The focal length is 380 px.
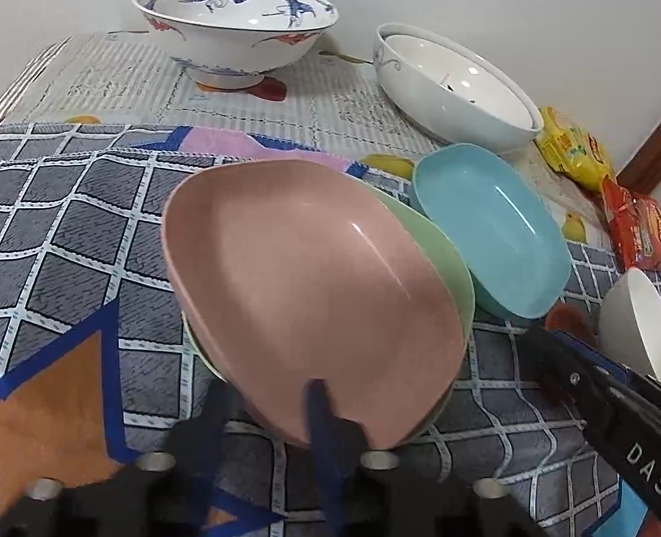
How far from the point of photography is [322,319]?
0.536ft

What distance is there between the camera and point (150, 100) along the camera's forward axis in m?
0.266

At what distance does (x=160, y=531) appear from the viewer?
5.6 centimetres

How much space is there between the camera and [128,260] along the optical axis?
0.583 feet

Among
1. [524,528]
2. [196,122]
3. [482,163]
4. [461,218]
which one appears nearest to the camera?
[524,528]

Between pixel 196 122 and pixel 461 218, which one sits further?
pixel 461 218

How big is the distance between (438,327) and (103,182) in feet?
0.675

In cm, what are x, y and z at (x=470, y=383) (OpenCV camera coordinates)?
(8.8, 6.8, 21.3)

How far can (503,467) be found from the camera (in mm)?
174

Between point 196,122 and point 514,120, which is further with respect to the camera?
point 514,120

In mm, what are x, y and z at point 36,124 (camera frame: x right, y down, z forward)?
(-223, -121, 211)

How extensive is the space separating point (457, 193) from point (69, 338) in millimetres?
288

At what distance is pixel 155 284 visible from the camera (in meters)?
0.181

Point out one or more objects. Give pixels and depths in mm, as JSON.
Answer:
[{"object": "pink square plate", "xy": [307, 287], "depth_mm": 170}]

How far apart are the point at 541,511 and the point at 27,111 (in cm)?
49.8

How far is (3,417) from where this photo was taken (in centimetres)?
10.2

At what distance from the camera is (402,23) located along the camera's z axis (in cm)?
38.5

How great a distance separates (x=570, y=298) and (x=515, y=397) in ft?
0.451
